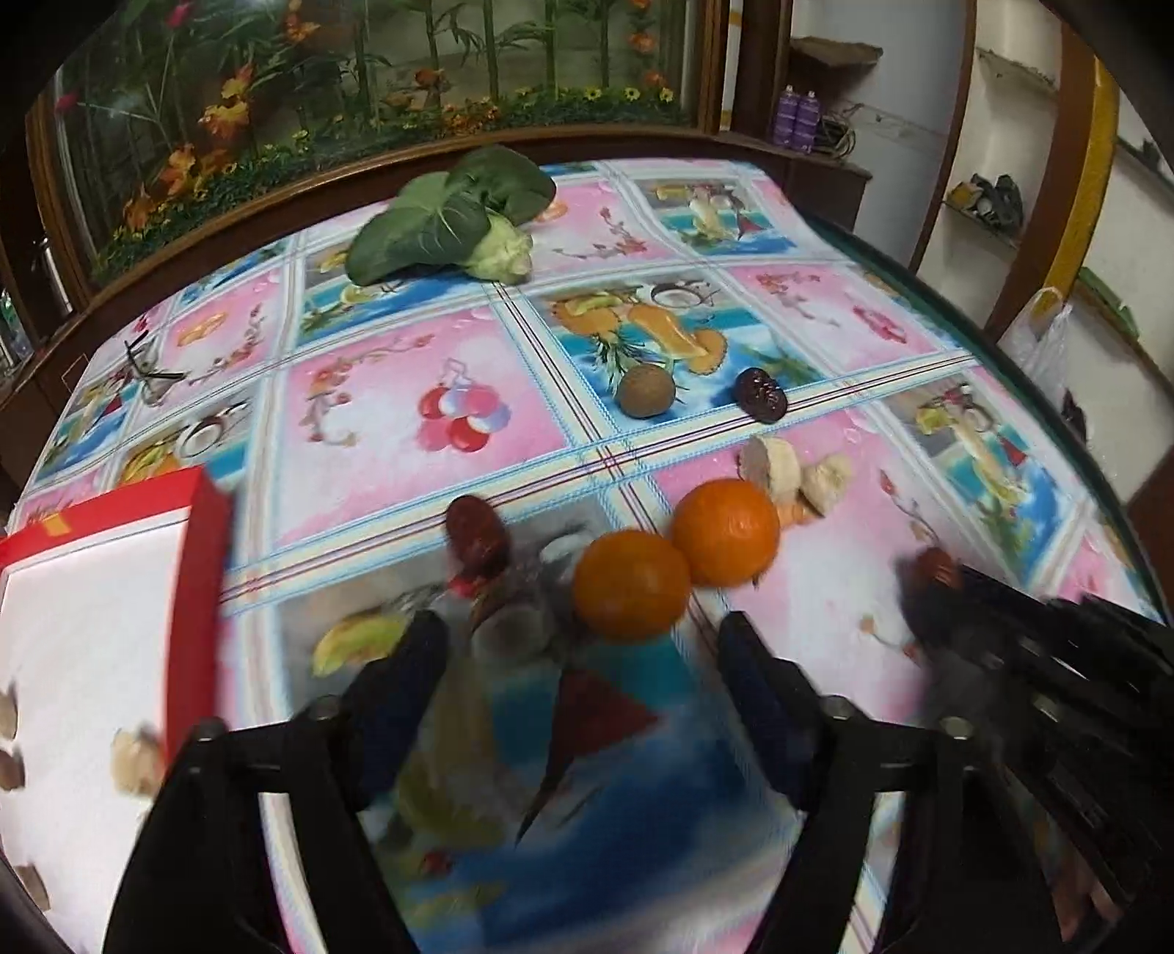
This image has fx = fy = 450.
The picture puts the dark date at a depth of 7 in.
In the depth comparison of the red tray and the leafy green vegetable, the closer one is the red tray.
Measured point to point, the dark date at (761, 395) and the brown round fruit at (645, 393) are 2 in apart.
